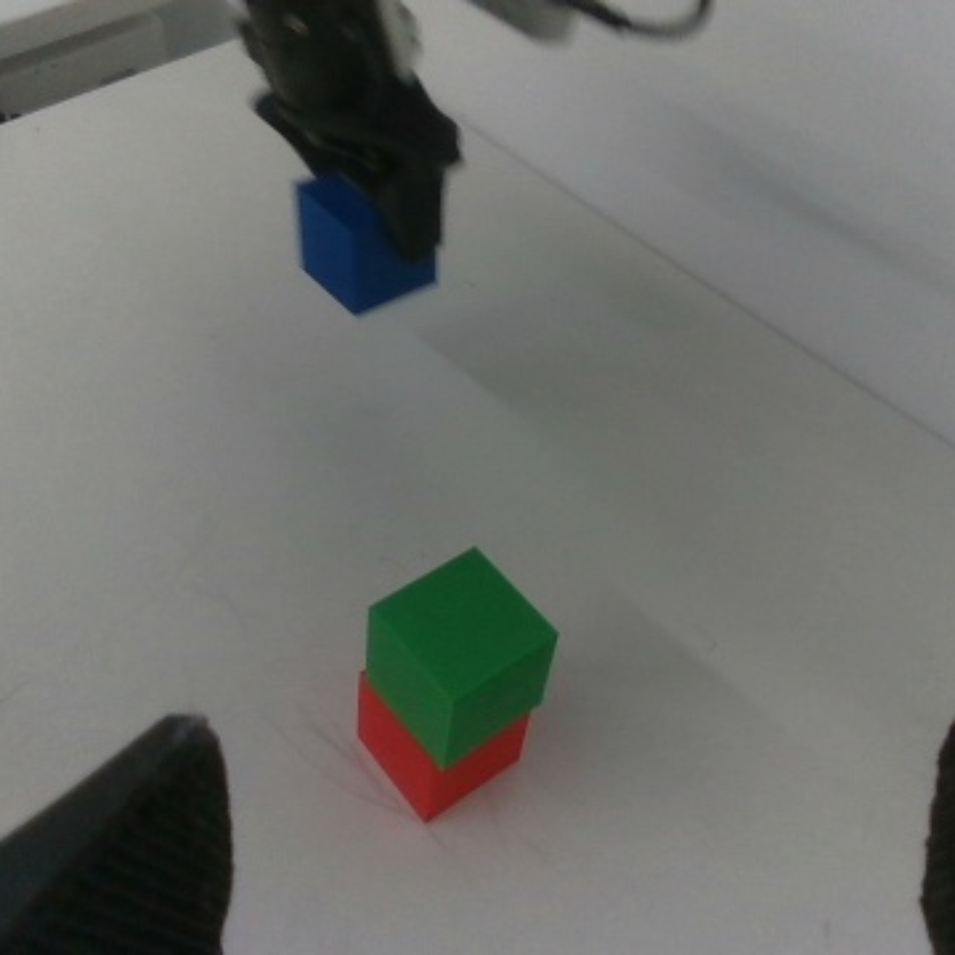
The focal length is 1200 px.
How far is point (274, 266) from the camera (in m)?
0.70
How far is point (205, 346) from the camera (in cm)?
64.8
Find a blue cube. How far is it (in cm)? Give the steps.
Location: (348, 255)
Opposite edges: (297, 199), (401, 294)
Size in pixels = √((401 - 297)² + (294 - 199)²) = 141 px
Actual size ≈ 6.5 cm
Distance from the camera = focal length × actual size / size in pixels = 1200 × 6.5 / 141 = 55.3 cm
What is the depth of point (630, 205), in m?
0.76
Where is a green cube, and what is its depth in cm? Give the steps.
Location: (460, 635)
Opposite edges: (388, 701), (528, 605)
Size in pixels = √((528 - 388)² + (701 - 605)²) = 170 px
Actual size ≈ 6.5 cm
Distance from the camera = focal length × actual size / size in pixels = 1200 × 6.5 / 170 = 45.9 cm
